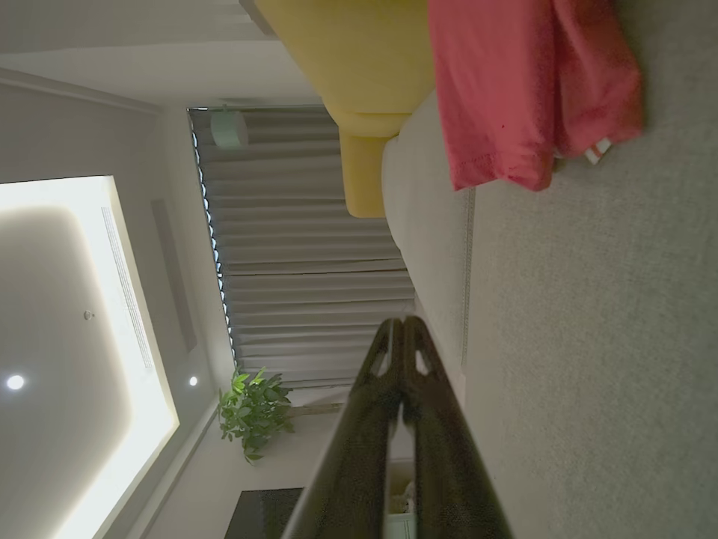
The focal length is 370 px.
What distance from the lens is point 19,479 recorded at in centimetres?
207.2

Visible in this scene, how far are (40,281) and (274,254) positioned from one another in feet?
6.037

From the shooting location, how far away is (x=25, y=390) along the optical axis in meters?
2.217

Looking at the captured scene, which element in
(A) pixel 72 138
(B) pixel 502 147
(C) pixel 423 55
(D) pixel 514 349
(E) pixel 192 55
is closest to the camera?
(B) pixel 502 147

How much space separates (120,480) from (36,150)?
225.0cm

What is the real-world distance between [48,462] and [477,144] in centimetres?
311.3

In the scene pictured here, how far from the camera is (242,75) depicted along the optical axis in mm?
2306

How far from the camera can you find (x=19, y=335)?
88.63 inches

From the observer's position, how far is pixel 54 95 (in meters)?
2.394

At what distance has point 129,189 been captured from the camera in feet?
10.157

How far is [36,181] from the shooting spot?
2.258 m

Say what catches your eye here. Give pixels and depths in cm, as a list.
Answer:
- folded red garment [519, 90]: 16.2 cm

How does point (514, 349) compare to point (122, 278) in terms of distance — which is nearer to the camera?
point (514, 349)

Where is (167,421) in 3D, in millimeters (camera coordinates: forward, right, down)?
(3409, -1731, 1385)

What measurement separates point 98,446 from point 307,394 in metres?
1.954

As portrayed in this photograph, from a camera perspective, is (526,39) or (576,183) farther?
(576,183)

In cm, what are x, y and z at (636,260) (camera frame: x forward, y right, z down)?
(13.3, 10.8, -0.4)

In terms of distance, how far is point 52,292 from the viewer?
252.4cm
